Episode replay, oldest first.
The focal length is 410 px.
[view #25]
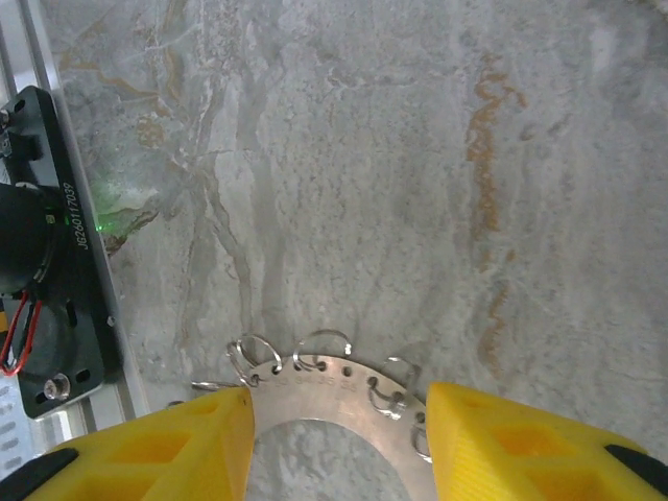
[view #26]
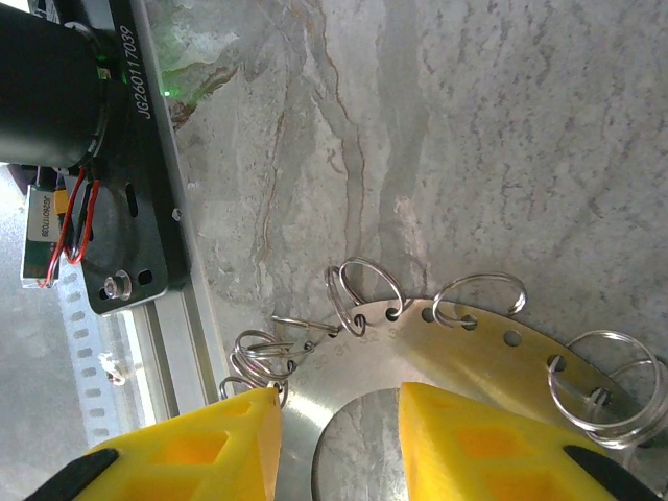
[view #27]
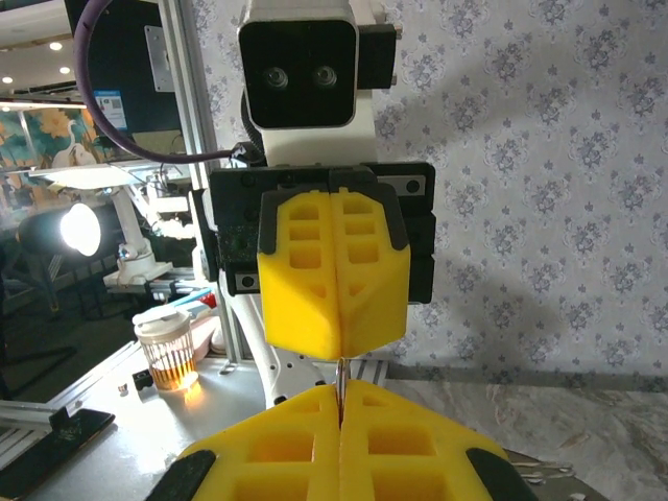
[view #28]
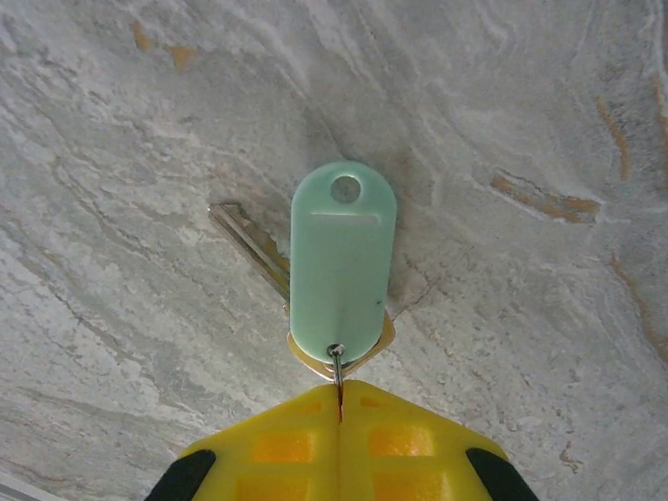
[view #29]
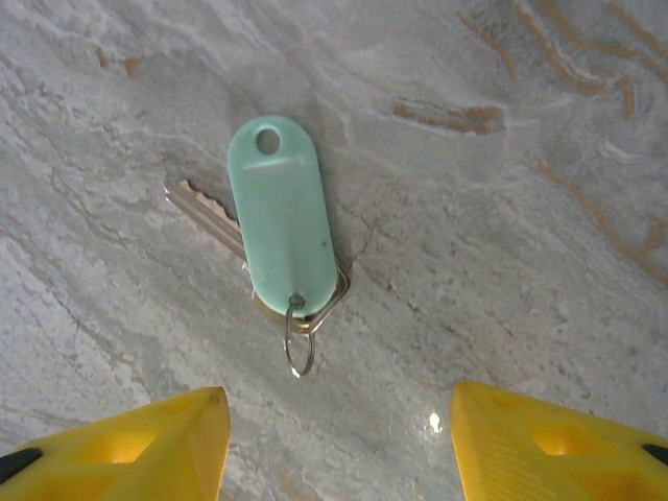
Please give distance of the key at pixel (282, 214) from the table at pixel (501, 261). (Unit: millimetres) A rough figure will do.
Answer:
54 millimeters
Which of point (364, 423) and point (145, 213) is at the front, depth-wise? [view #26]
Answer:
Point (364, 423)
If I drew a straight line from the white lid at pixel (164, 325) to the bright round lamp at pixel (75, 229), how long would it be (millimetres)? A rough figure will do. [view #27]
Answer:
510 millimeters
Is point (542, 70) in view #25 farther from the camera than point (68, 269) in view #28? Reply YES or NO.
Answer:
YES
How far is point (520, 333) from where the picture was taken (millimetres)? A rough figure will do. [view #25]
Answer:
148 millimeters
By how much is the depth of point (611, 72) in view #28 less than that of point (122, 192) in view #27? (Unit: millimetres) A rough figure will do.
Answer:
1151 millimeters
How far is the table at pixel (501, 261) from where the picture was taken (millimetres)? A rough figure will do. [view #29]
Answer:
96 millimeters
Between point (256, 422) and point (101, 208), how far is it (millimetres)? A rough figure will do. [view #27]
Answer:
1358 millimeters
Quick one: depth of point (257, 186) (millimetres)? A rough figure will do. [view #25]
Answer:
197 millimeters
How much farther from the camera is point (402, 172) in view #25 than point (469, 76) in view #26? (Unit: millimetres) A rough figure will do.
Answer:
62 millimeters
